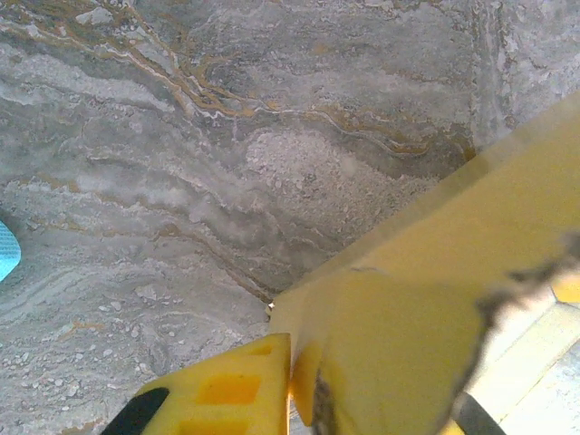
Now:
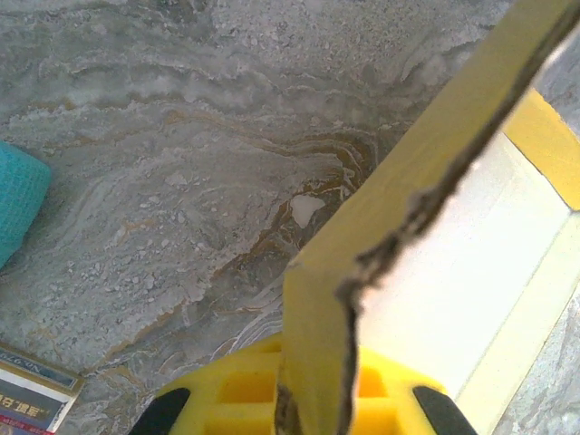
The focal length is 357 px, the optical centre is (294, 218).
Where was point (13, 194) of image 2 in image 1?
out of view
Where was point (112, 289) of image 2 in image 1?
[29, 385]
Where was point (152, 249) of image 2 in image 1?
[91, 355]
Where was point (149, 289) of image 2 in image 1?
[68, 396]
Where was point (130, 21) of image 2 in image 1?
[168, 129]
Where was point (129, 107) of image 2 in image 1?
[131, 207]
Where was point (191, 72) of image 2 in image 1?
[206, 193]
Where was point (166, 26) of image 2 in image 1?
[200, 144]
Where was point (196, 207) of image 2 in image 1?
[155, 325]
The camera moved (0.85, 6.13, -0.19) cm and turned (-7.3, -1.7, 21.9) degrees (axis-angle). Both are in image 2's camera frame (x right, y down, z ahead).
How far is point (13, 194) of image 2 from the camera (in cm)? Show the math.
Match in image 1: out of view, so can't triangulate
Depth ~ 14.3 cm
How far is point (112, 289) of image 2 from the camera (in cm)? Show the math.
Match in image 1: (29, 385)
Lens distortion: small
With the camera's turn undone = (29, 385) rotated by (7.3, 1.7, -21.9) degrees = (127, 407)
Parallax in y = 407 - 289 = 118 px
Pixels from centre = 407 - 218 = 189 px
Depth = (focal length * move down - pixels from centre * move ahead) / parallax = (357 * 6.13 - 189 * (-0.19)) / 118 = (2188.41 - (-35.91)) / 118 = 2224.32 / 118 = 18.9 cm
